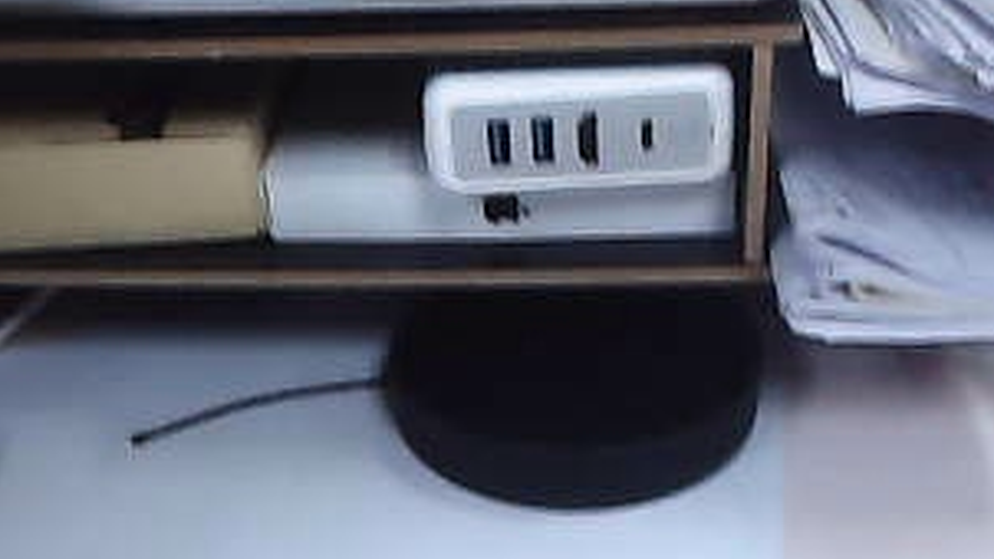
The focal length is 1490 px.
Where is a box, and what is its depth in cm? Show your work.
Location: (156, 162)
Endpoints: (97, 103), (104, 244)
Size in the image = sqrt((104 - 97)^2 + (244 - 103)^2) = 141 px
True size: about 3.9 cm
Depth = focal length * true size / size in the image = 1490 * 3.9 / 141 = 41.2 cm
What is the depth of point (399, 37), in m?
0.372
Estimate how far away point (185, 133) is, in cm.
40.9
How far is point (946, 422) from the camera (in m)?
0.405
